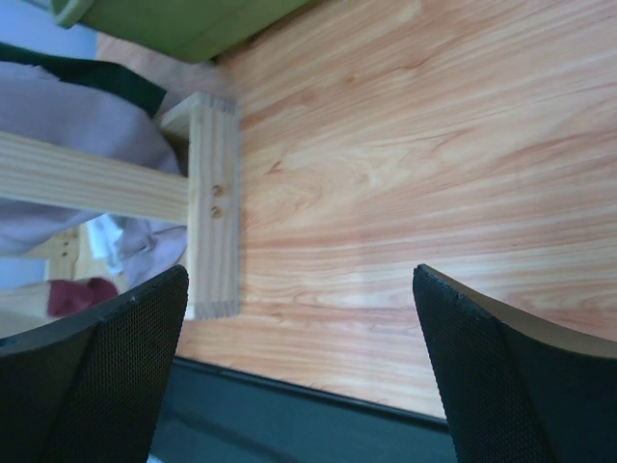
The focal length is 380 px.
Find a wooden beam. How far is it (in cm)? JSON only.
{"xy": [40, 173], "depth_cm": 28.4}
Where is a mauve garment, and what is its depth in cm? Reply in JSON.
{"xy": [48, 110], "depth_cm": 33.5}
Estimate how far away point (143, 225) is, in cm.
43.3
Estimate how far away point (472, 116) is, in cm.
24.1
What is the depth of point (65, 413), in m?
0.074
